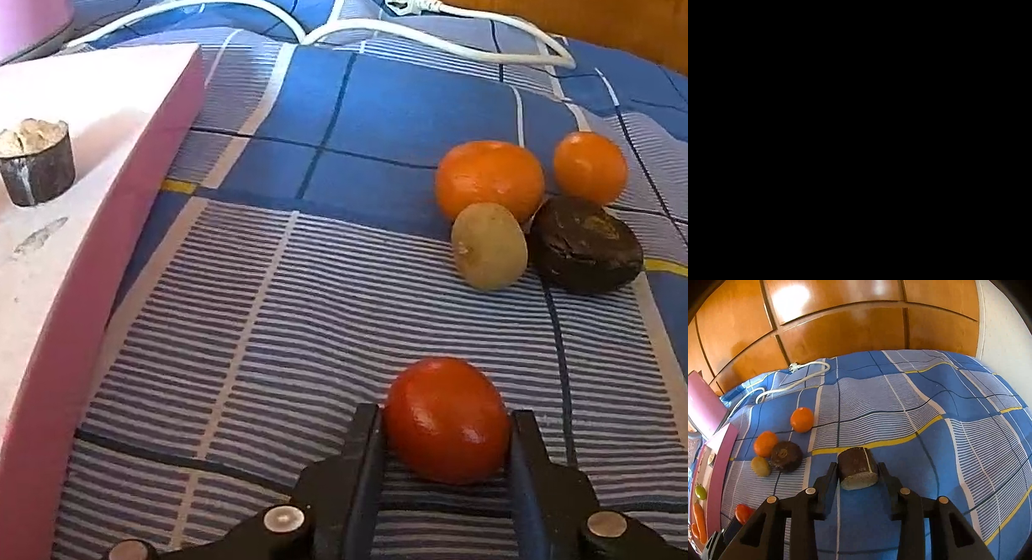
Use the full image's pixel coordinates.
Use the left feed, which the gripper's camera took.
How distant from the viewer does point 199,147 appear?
0.23 metres

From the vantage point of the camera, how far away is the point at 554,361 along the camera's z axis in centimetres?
14.8

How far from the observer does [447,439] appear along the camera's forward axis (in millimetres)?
105

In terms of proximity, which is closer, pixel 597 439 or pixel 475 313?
pixel 597 439

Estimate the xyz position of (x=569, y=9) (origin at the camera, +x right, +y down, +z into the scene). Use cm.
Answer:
(20.1, -25.8, 40.5)

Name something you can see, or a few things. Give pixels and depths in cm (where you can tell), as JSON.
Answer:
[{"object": "kiwi", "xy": [488, 246], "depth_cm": 15.9}, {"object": "dark round fruit", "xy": [586, 246], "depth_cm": 16.4}, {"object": "red tomato", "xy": [447, 418], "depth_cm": 10.6}, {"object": "bedspread", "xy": [296, 308], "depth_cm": 15.8}, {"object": "pink board", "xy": [52, 290]}]

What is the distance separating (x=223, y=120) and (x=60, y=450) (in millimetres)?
183

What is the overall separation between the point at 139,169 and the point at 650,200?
23.6cm

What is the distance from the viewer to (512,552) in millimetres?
102

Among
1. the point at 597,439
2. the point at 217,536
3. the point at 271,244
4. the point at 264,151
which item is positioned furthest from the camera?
the point at 264,151

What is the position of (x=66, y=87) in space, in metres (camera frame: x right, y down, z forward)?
(-0.154, -0.101, 0.236)

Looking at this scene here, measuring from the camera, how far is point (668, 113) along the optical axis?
1.035 feet

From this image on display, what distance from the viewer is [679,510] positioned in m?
0.11

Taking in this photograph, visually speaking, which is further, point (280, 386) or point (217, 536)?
point (280, 386)

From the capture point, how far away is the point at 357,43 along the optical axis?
0.29 m

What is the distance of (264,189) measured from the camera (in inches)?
8.07

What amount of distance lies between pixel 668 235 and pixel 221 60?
0.847ft

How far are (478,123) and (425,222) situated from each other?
0.09 metres
